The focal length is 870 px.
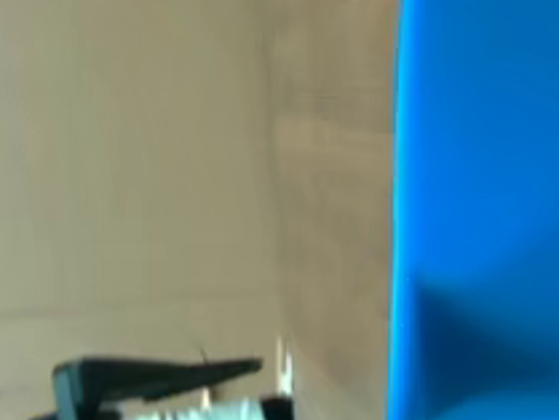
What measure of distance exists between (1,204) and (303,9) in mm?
414

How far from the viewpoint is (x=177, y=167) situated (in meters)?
1.089

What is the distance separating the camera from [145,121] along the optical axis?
1.063 metres

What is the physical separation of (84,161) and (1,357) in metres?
0.257

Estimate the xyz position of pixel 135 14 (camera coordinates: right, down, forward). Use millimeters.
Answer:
(-160, -224, 1024)

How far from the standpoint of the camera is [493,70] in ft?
0.303

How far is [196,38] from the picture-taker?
1.052 m

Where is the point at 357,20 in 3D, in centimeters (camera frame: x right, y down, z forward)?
(7.1, -16.8, 76.2)

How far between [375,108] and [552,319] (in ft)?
2.152

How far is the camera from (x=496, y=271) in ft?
0.299

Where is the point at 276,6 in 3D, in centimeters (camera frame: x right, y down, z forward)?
(0.1, -24.4, 104.6)

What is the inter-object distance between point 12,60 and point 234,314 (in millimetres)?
416

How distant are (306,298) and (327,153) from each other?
23.6 cm

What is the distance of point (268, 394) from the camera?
3.963 feet

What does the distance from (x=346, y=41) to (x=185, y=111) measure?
0.322 m

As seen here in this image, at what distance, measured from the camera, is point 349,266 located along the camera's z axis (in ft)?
2.863

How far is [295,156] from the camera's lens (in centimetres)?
103.8

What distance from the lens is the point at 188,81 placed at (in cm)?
106.3
